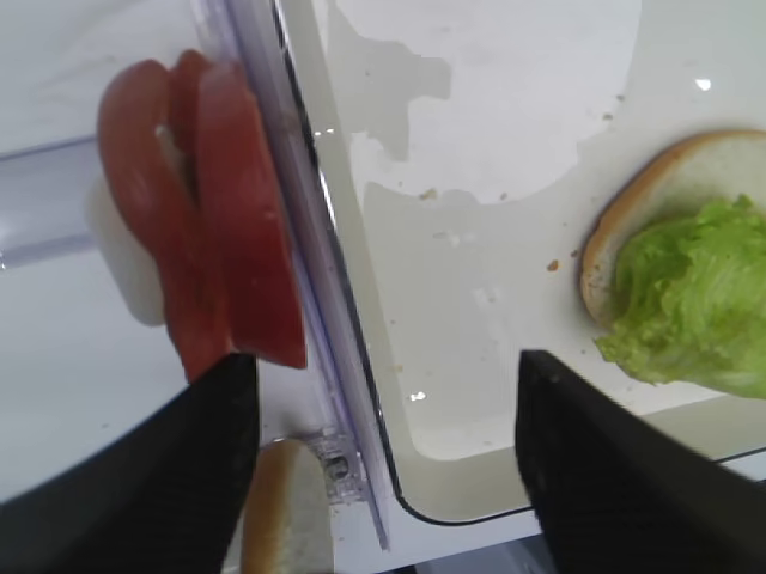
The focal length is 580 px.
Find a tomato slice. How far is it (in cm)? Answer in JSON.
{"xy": [243, 215], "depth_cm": 12.4}
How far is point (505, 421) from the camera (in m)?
0.250
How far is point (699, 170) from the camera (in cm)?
19.0
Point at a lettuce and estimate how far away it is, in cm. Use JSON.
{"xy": [689, 275], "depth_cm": 18.0}
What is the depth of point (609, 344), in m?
0.202
